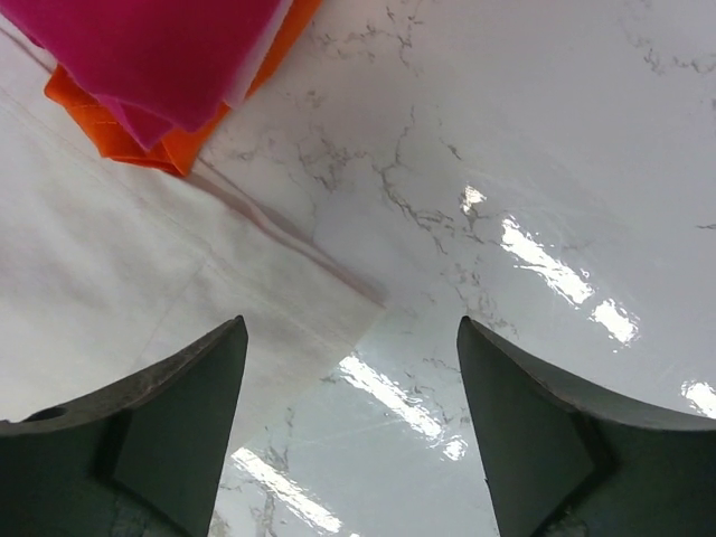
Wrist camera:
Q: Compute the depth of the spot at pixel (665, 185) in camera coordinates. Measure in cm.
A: 15.0cm
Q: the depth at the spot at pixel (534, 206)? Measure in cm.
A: 15.7cm
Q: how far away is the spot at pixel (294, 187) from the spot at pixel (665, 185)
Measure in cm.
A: 13.1cm
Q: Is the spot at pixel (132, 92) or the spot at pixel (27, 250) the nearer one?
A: the spot at pixel (132, 92)
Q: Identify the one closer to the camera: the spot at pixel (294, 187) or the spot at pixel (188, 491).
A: the spot at pixel (188, 491)
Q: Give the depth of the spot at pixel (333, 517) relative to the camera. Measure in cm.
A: 19.6cm
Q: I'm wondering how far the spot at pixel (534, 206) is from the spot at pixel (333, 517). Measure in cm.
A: 15.9cm
